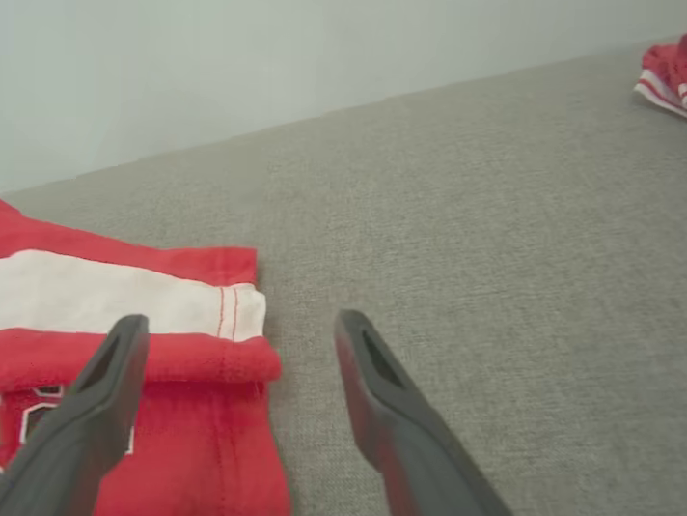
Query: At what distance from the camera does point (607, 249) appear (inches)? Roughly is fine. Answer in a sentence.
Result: In this image, the depth of point (607, 249) is roughly 7 inches.
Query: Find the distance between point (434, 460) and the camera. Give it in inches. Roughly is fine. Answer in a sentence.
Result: Looking through the camera, point (434, 460) is about 3 inches away.
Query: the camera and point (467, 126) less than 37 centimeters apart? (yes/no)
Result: yes
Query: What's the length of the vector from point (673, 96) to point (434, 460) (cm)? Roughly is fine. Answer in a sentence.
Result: The 3D distance between point (673, 96) and point (434, 460) comes to 26 centimeters.
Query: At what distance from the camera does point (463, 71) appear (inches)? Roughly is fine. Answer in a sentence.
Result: The range from the camera to point (463, 71) is 19 inches.
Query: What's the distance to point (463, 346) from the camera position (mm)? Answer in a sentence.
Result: The distance from the camera to point (463, 346) is 161 millimeters.
